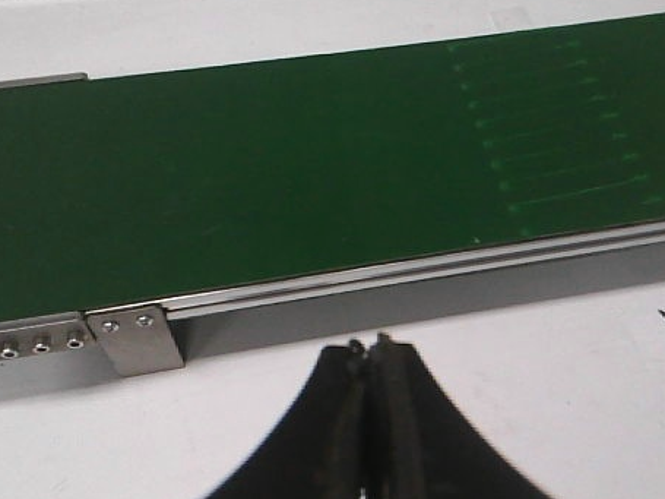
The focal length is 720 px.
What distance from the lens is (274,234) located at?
0.362m

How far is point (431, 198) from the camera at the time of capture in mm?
373

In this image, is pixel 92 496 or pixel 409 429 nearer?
pixel 409 429

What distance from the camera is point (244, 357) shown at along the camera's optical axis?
0.405 meters

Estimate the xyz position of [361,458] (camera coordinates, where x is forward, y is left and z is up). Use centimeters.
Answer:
(9.5, -0.4, -2.7)

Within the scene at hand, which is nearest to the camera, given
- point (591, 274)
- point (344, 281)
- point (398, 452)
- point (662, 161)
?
point (398, 452)

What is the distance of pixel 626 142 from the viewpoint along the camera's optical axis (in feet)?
1.291

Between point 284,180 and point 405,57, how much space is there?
0.380ft

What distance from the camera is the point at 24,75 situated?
515 mm

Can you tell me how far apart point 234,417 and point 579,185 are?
0.723ft

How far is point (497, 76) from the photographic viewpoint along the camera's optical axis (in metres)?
0.420

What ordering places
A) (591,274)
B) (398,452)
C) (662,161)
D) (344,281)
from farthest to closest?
(591,274), (662,161), (344,281), (398,452)

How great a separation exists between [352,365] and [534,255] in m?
0.284

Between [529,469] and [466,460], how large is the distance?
1.054ft

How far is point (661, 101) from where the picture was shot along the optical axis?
0.410m

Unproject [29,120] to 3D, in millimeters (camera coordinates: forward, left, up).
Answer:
(403, 165, 70)

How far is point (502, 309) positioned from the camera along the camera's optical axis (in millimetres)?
420

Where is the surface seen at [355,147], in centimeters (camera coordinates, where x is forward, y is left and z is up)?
(39.3, -1.3, 5.6)

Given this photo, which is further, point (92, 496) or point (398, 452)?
point (92, 496)

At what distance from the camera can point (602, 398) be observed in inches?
15.37

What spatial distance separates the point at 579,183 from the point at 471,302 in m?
0.094

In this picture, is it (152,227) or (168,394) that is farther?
(168,394)
